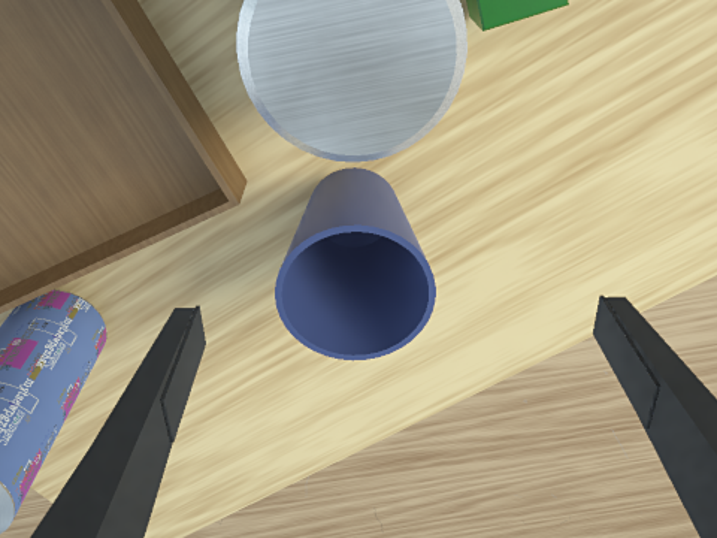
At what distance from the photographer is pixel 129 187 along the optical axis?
34.2 cm

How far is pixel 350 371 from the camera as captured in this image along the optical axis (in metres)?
0.41

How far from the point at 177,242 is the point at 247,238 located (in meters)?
0.04

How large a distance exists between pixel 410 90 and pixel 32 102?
8.16 inches

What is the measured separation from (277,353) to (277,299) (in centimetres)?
13.1

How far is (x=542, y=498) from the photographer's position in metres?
0.48

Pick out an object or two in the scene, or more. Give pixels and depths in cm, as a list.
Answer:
- can (351, 70): 20.8 cm
- tray (33, 154): 33.2 cm
- cup (354, 271): 34.4 cm

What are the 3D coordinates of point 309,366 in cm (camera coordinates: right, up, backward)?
(-3.1, -6.2, -41.0)

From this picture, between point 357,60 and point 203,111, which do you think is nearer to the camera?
point 357,60

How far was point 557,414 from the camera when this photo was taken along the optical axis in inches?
17.15

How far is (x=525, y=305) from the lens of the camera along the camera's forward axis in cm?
38.8

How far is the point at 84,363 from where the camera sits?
0.35 m

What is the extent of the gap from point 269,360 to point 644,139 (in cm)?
25.0

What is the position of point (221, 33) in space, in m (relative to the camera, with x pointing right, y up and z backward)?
(-0.064, 0.111, -0.306)

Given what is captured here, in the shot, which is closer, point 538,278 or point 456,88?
point 456,88

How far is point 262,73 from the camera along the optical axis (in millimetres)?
208

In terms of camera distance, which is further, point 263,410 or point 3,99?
point 263,410

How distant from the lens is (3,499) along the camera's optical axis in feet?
0.90
